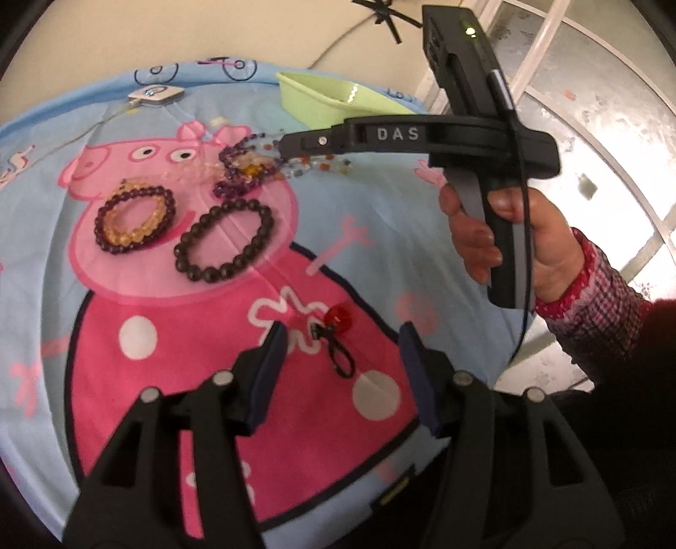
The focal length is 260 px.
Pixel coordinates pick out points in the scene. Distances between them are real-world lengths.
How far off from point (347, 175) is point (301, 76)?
0.773 feet

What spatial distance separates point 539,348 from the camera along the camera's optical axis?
553 millimetres

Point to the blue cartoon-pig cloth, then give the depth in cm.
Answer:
(380,270), 17.8 cm

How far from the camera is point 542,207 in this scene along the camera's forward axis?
0.120m

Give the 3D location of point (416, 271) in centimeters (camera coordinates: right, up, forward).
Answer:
(5.6, -0.2, 19.0)

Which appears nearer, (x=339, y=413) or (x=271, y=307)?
(x=339, y=413)

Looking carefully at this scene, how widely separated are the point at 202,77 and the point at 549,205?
501 mm

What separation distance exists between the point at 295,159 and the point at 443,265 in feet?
0.544

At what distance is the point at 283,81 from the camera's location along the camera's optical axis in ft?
0.897

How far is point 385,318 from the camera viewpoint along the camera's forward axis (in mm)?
155

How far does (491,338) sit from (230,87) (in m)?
0.500

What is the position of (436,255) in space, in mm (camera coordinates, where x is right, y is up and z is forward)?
(81, 11, 211)

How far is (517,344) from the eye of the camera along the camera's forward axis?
0.186 metres

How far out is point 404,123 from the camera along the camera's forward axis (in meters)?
0.105

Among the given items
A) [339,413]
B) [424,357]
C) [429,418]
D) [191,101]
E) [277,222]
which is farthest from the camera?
[191,101]

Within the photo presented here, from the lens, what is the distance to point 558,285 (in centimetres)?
15.4

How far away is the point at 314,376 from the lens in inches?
4.74

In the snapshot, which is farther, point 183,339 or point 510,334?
point 510,334
